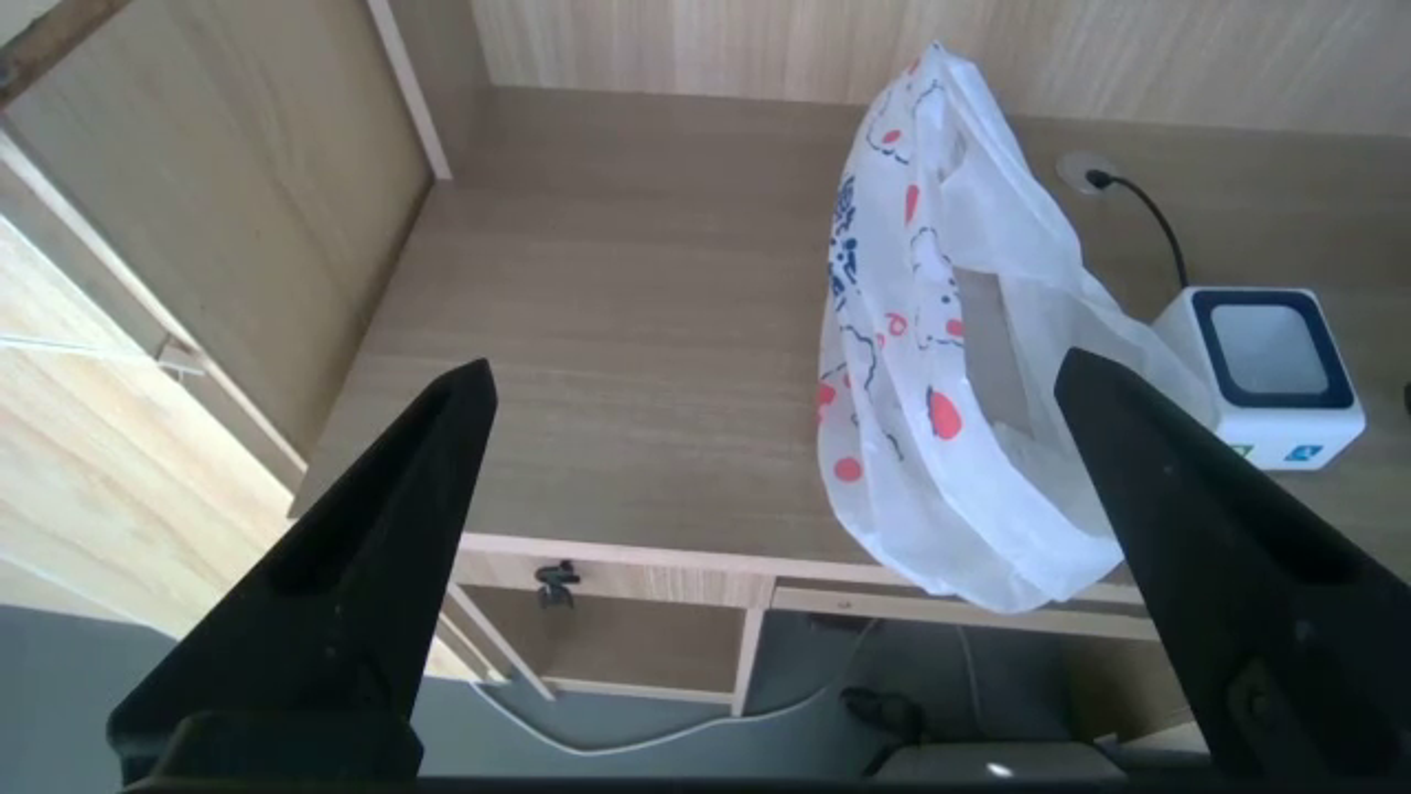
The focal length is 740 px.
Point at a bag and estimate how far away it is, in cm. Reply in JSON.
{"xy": [962, 497], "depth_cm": 38.1}
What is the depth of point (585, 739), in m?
1.010
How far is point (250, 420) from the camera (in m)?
0.454
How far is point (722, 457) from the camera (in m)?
0.472
